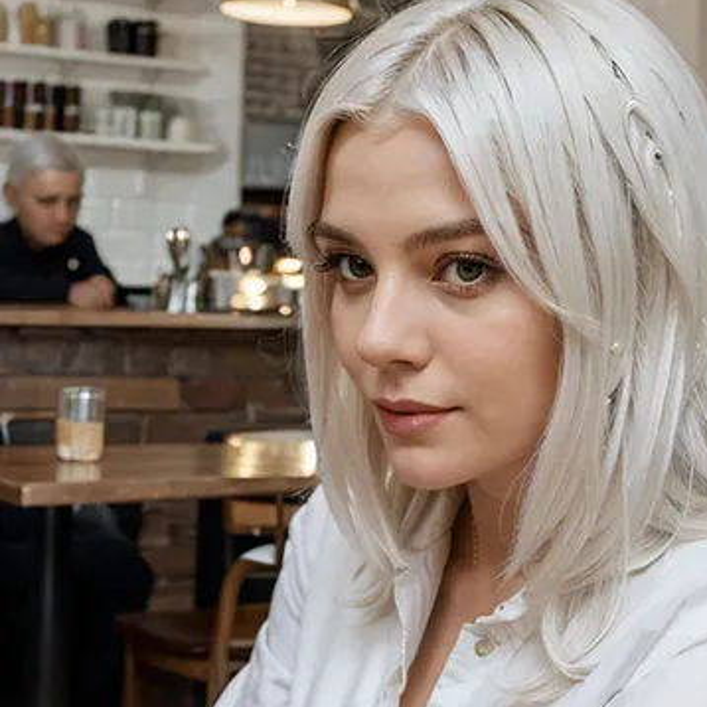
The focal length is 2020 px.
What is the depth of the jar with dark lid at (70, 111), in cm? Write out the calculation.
Edges: (74, 85), (70, 132)
Real size ~ 21.7 cm
Size in pixels = sqrt((74 - 70)**2 + (132 - 85)**2) = 47 px
Distance = focal length * real size / size in pixels = 2020 * 21.7 / 47 = 932.6 cm
